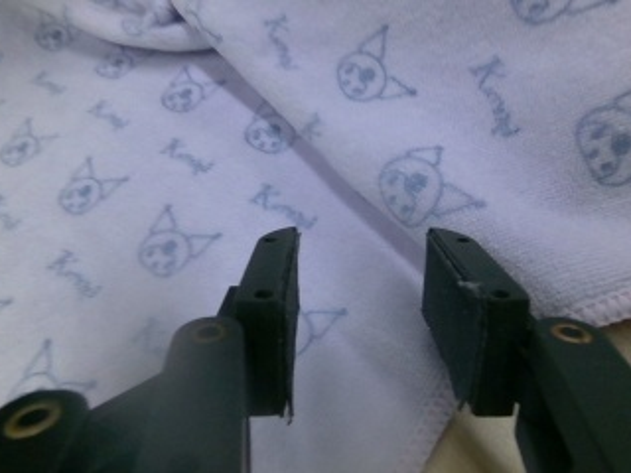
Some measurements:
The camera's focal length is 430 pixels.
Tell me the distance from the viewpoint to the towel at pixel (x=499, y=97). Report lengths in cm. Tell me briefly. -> Approximately 12.4 centimetres.
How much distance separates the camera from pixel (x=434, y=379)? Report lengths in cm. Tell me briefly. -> The depth is 9.6 centimetres.
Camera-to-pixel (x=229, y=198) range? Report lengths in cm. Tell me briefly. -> Its depth is about 15.8 centimetres.
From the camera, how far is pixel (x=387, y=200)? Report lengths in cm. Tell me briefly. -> Looks like 12.1 centimetres.
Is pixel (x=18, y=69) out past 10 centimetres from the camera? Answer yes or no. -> Yes
